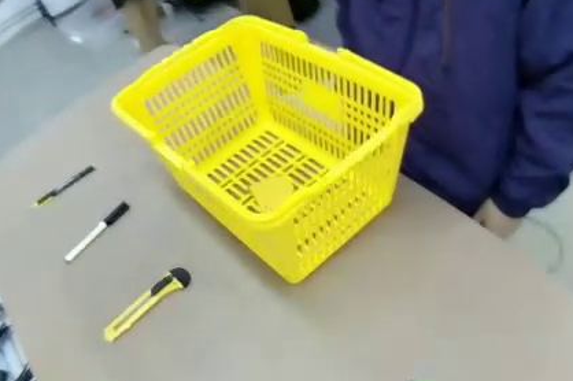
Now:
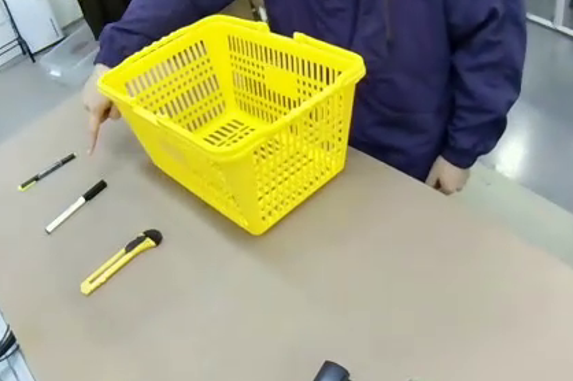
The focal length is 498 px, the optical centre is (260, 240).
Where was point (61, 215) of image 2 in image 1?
[80, 243]
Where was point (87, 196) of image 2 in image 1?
[107, 220]
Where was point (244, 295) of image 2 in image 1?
[281, 353]
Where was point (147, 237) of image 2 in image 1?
[174, 278]
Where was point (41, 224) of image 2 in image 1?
[60, 251]
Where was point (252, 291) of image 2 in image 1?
[290, 349]
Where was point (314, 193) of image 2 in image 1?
[357, 231]
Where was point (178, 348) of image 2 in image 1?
out of view
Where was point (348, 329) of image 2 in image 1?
out of view
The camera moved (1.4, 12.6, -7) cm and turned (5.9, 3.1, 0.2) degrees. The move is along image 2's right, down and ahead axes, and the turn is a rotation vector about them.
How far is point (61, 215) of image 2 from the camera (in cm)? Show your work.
In image 1: (80, 243)
Lens distortion: too large to triangulate
Depth ≈ 82.2 cm
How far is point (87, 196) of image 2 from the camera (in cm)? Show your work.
In image 1: (107, 220)
Lens distortion: too large to triangulate
Depth ≈ 83.8 cm
